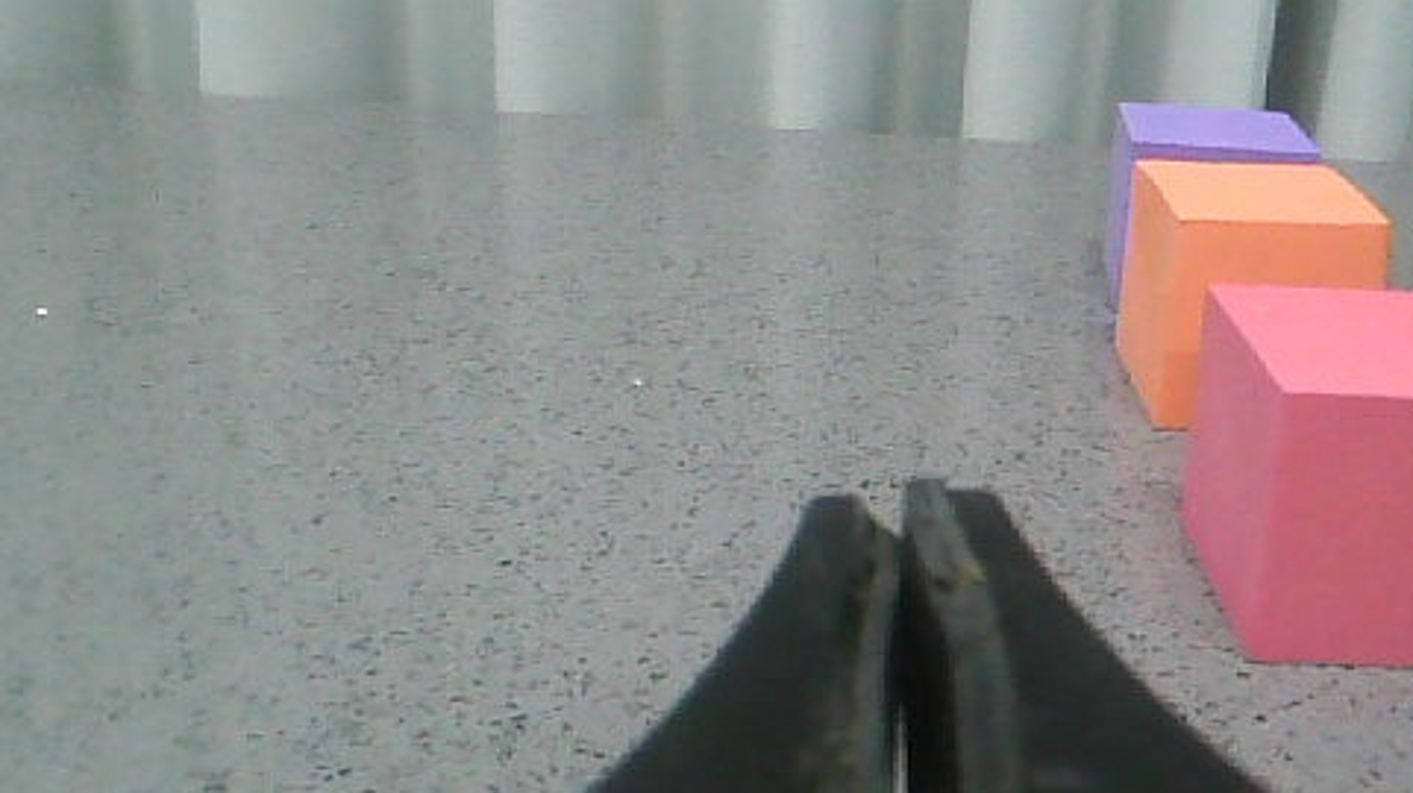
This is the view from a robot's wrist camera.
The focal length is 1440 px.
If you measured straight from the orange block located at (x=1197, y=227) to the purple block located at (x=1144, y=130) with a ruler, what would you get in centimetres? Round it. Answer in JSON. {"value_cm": 11}
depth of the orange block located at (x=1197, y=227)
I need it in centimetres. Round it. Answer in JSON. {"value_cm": 38}
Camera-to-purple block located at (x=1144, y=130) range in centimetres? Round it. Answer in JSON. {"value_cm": 48}
